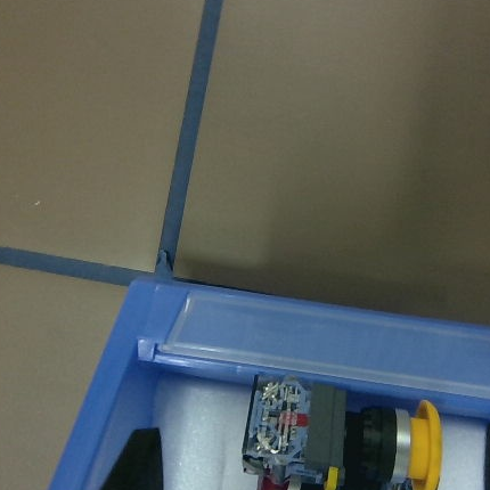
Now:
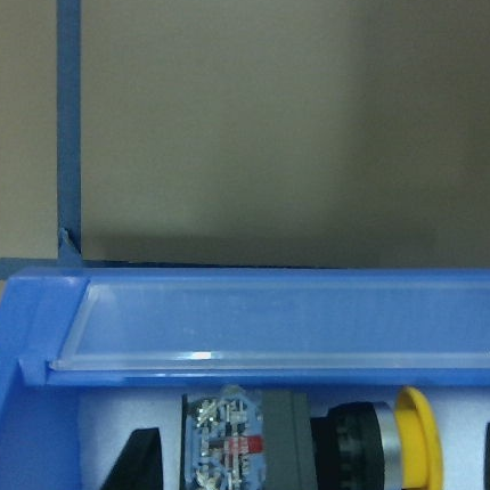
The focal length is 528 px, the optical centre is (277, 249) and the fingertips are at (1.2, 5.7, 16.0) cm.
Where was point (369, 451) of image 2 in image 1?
[386, 442]
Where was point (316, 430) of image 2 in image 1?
[348, 419]
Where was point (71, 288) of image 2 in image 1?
[176, 295]
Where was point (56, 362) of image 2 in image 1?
[162, 346]
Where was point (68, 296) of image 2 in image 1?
[174, 300]
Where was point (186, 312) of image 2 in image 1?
[258, 324]
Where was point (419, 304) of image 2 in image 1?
[430, 344]
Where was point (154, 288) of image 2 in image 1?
[236, 304]
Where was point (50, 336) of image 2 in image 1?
[160, 326]
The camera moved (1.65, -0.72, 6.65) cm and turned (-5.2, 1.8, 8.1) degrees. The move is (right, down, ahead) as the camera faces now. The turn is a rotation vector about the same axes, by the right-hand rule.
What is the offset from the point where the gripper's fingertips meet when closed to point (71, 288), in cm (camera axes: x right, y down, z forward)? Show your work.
In image 1: (176, 295)
Lens distortion: small
Without the rotation = (176, 295) rotated by (5.2, -1.8, -8.1) degrees = (163, 262)
Disparity in x = 163 − 71 = 92 px
Pixels from centre = 163 − 277 = -114 px
Depth = (focal length × move right − pixels from centre × move ahead) / disparity = (528 × 1.65 − (-114) × 6.65) / 92 = (871.2 − (-758.1)) / 92 = 1629.3 / 92 = 17.7 cm
Right of the camera = (x − centre x) × depth / focal length = (71 − 277) × 17.7 / 528 = -6.9 cm
Down from the camera = (y − centre y) × depth / focal length = (288 − 249) × 17.7 / 528 = 1.3 cm
From the fingertips = (right, down, depth) − fingertips = (-6.9, 1.3, 17.7) − (1.2, 5.7, 16.0) = (-8.1, -4.4, 1.7) cm
Is that point where the fingertips would close? no
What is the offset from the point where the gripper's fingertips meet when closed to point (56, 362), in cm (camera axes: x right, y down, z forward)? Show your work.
In image 1: (162, 346)
Lens distortion: small
Without the rotation = (162, 346) rotated by (5.2, -1.8, -8.1) degrees = (158, 314)
Disparity in x = 158 − 56 = 102 px
Pixels from centre = 158 − 277 = -119 px
Depth = (focal length × move right − pixels from centre × move ahead) / disparity = (528 × 1.65 − (-119) × 6.65) / 102 = (871.2 − (-791.35)) / 102 = 1662.55 / 102 = 16.3 cm
Right of the camera = (x − centre x) × depth / focal length = (56 − 277) × 16.3 / 528 = -6.8 cm
Down from the camera = (y − centre y) × depth / focal length = (362 − 249) × 16.3 / 528 = 3.5 cm
From the fingertips = (right, down, depth) − fingertips = (-6.8, 3.5, 16.3) − (1.2, 5.7, 16.0) = (-8.0, -2.2, 0.3) cm
Is that point where the fingertips would close? no
